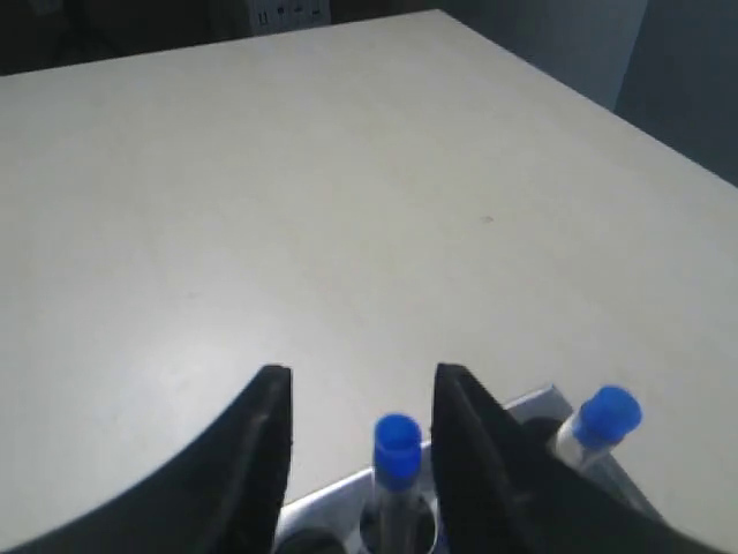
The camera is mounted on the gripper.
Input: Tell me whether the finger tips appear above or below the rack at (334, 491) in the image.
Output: above
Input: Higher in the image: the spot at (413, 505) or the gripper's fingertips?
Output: the gripper's fingertips
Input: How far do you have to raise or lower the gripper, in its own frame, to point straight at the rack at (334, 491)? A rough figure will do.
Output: down: 49 millimeters
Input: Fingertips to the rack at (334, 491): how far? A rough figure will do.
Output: 57 millimeters
